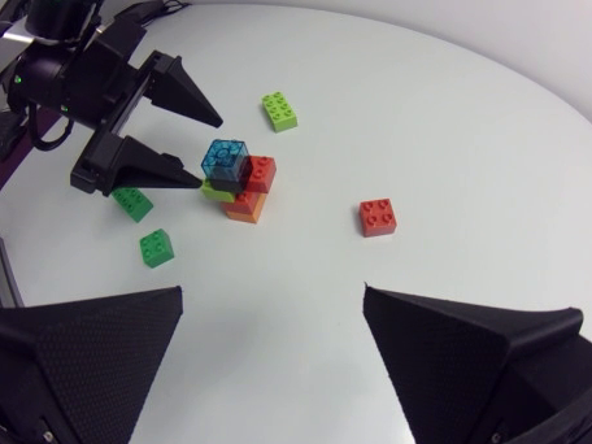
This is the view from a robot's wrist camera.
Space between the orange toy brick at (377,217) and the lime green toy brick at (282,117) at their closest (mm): 154 millimeters
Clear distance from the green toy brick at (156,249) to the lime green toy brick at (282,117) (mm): 192 millimeters
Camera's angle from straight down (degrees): 30°
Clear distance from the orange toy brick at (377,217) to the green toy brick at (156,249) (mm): 199 millimeters
